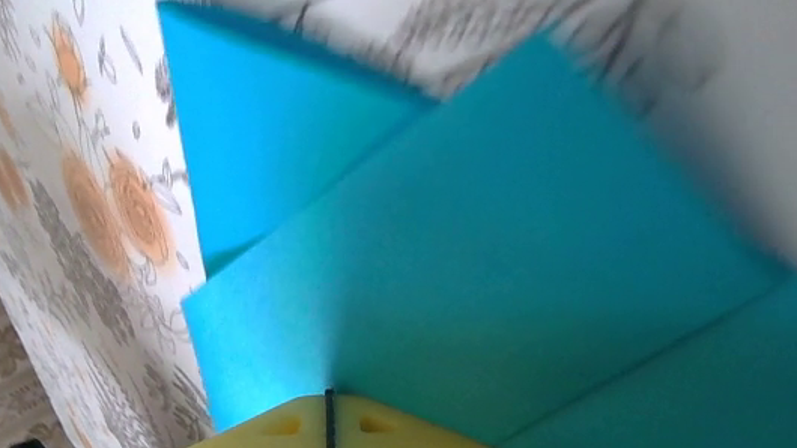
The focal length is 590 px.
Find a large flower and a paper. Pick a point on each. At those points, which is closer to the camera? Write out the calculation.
Large flower: at (142, 214), depth ≈ 13.9 cm
Paper: at (516, 251), depth ≈ 5.6 cm
Depths: 5.6 < 13.9
Closer to the camera: paper
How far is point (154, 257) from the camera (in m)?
0.14
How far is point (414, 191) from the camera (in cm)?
6.2
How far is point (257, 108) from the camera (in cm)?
7.5
